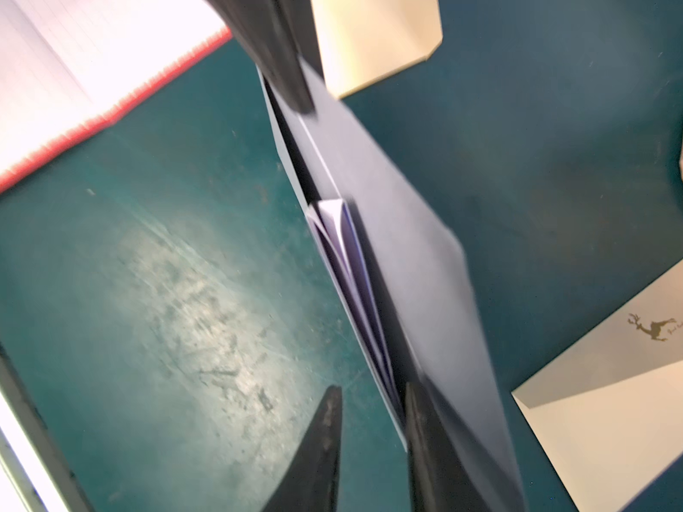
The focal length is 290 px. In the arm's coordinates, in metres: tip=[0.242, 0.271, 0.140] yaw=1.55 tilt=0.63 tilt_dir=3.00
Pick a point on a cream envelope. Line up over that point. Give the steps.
Cream envelope: pixel (635, 391)
Spot straight below the gripper: (350, 338)
Offset right in the image ≈ 0.235 m
Offset up in the image ≈ -0.039 m
Image right, in the arm's axes = (cos(yaw), sin(yaw)) = (cos(1.55), sin(1.55)) = (0.021, 1.000)
Image up, in the arm's axes = (-sin(yaw), cos(yaw)) = (-1.000, 0.021)
Move = offset right * image right + offset up * image up = 0.235 * (0.021, 1.000) + (-0.039) * (-1.000, 0.021) = (0.044, 0.234) m
Target = tip + move = (0.242, 0.271) + (0.044, 0.234) = (0.286, 0.505) m
Distance to move = sqrt(0.044^2 + 0.234^2) = 0.238 m
Already lined up (within 0.02 m)? 0.238 >= 0.02, so no
